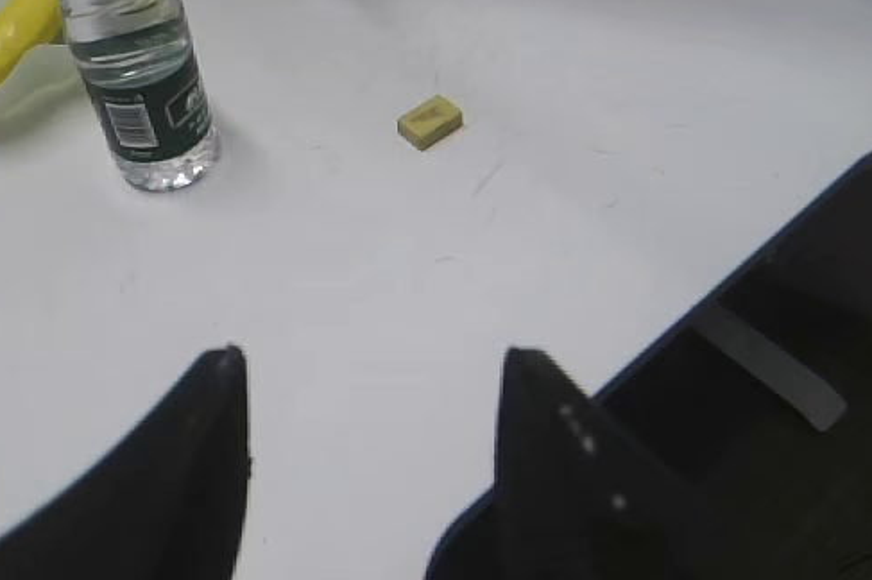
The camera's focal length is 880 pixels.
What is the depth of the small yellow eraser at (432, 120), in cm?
51.9
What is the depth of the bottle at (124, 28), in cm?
41.8
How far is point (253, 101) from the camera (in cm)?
53.3
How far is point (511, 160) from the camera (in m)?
0.483
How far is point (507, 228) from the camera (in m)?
0.450
